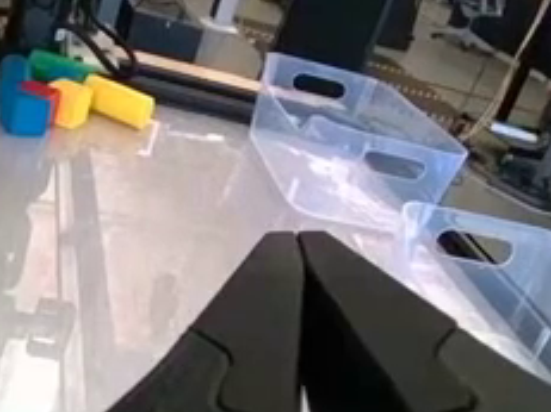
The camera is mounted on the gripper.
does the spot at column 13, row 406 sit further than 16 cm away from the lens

yes

